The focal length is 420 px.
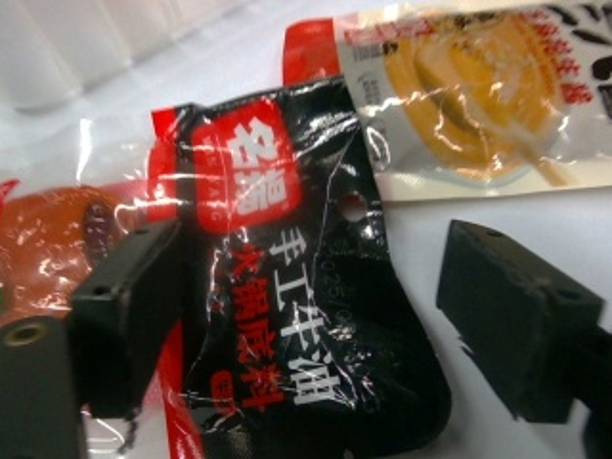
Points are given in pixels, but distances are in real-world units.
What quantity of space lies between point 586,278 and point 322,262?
0.233 feet

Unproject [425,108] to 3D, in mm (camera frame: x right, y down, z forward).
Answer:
(36, -37, 131)

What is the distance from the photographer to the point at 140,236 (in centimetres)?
8.6

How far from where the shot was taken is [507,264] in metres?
0.075

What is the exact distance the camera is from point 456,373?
107mm

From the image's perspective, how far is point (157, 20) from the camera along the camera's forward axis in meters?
0.169

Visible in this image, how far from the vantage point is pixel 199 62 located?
0.177 metres

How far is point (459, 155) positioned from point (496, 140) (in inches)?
0.45

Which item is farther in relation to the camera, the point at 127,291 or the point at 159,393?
the point at 159,393

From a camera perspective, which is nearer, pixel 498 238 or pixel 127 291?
pixel 127 291

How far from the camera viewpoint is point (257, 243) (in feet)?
0.374

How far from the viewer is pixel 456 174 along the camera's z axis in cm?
12.8

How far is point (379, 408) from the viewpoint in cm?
9.0

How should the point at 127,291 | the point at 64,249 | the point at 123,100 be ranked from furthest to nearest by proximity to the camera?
the point at 123,100 > the point at 64,249 > the point at 127,291

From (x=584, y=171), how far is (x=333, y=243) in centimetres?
7.6

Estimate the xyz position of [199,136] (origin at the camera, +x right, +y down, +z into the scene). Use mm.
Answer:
(-35, -30, 133)

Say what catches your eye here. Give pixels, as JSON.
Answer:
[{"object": "clear red-edged snack packet", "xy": [8, 259]}]
